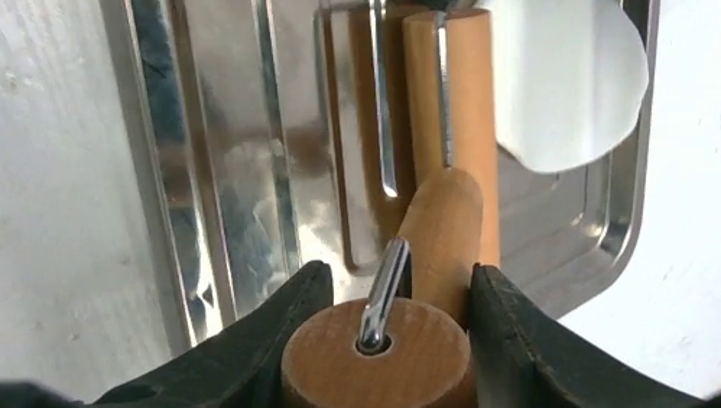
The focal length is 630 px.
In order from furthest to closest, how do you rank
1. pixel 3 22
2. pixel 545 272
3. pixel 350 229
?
pixel 545 272 > pixel 350 229 > pixel 3 22

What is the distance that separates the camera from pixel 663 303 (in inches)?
16.26

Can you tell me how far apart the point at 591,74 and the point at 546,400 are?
0.247m

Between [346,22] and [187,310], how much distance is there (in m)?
0.106

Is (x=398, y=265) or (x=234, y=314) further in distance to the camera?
(x=234, y=314)

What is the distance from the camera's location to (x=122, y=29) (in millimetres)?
168

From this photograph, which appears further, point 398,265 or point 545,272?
point 545,272

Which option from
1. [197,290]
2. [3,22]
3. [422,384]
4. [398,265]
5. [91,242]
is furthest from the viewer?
[197,290]

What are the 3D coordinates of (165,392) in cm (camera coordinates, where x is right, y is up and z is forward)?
(-2.2, -2.2, 7.4)

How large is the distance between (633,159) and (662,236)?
3.05 inches

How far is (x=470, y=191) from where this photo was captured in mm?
191

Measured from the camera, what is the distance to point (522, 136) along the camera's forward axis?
0.877 feet

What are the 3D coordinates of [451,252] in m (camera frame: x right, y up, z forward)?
(0.022, -0.011, 0.149)

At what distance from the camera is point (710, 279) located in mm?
452

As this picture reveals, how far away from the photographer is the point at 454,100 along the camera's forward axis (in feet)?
0.696

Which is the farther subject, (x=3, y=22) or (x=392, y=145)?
(x=392, y=145)

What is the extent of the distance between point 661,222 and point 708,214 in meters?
0.069

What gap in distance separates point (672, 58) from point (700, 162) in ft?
0.292

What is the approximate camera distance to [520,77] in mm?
255

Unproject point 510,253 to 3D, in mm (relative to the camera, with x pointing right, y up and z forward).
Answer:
(72, -24, 295)

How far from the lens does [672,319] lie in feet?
1.404

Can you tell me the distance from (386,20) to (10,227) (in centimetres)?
13.1

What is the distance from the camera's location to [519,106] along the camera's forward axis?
26.0 centimetres
